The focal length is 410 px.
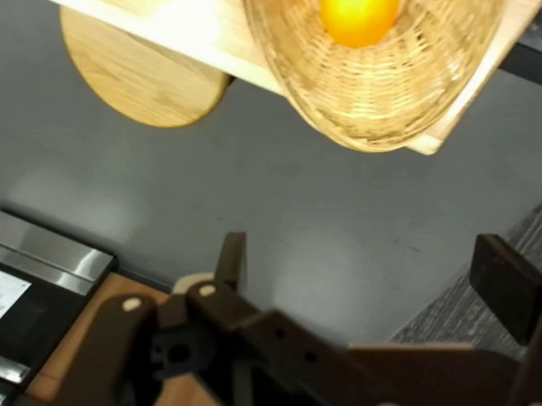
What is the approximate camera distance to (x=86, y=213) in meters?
2.248

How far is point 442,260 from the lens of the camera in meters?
1.895

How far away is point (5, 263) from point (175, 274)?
0.836 metres

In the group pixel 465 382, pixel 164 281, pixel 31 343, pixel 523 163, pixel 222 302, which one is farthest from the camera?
pixel 164 281

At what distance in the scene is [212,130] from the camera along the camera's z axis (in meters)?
1.701

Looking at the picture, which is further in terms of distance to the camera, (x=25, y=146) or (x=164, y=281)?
(x=164, y=281)

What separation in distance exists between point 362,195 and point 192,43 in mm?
1431

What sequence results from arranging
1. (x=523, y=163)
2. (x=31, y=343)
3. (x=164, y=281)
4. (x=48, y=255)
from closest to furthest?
(x=523, y=163) < (x=31, y=343) < (x=48, y=255) < (x=164, y=281)

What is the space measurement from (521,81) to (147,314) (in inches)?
59.20

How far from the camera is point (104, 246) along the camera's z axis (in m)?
2.403

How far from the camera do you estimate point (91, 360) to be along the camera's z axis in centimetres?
8.7

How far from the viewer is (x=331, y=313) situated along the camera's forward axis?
2.332m

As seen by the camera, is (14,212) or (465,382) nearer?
(465,382)

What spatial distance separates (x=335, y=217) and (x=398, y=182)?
1.107 feet

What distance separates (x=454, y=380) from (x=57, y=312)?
2.301m

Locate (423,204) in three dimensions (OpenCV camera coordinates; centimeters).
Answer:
(63.6, 0.8, 170.6)

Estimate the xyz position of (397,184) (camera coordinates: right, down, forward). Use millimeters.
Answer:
(512, -75, 1663)

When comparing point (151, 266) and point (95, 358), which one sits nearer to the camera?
point (95, 358)

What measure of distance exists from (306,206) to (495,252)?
1710mm

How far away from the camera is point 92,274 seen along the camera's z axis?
226.0 centimetres

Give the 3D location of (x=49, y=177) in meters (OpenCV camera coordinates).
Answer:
(-1.119, -0.130, 2.132)

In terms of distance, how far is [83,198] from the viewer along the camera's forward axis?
2176 mm

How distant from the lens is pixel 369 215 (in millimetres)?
1803
